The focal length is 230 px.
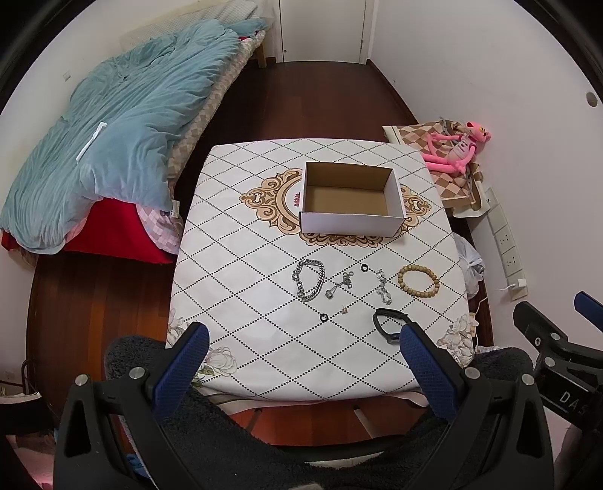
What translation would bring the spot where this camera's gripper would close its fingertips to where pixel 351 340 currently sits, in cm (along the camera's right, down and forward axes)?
(7.8, 10.2, 22.2)

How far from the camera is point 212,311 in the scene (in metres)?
0.372

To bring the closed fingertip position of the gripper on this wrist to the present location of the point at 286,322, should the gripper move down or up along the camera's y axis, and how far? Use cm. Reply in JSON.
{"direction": "down", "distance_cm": 7.3}

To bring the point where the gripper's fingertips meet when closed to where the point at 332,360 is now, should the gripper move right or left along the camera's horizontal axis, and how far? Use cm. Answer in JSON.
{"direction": "right", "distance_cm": 4.7}

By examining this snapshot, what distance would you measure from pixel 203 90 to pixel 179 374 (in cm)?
87.9

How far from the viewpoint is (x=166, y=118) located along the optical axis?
464 millimetres

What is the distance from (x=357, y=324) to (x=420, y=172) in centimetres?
40.4

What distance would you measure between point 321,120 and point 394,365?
1.388 meters

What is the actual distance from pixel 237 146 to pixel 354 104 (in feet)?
4.148

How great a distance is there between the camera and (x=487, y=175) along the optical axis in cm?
67.1

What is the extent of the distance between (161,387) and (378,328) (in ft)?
1.140

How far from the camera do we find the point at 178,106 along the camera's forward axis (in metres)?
0.504

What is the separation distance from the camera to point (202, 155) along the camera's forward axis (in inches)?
44.99

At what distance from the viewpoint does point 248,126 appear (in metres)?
1.243

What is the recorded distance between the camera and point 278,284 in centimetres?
39.2

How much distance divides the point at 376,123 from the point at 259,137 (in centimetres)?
75.0

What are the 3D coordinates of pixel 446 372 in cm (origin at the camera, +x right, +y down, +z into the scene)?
(5.4, 4.3, 6.6)

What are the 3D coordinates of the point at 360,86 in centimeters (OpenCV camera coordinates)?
(47.9, -141.2, 150.2)

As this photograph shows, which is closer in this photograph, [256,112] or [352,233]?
[352,233]

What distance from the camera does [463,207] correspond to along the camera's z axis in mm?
744

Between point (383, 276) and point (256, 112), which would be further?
point (256, 112)

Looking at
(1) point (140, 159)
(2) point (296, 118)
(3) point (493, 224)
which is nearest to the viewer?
(1) point (140, 159)

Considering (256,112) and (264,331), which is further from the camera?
(256,112)

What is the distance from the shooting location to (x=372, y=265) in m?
0.403

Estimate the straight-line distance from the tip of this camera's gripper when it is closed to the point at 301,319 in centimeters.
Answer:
24.7

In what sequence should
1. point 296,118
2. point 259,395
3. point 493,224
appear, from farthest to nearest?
point 296,118
point 493,224
point 259,395

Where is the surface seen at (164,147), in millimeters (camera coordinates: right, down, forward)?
(-347, -272, 457)
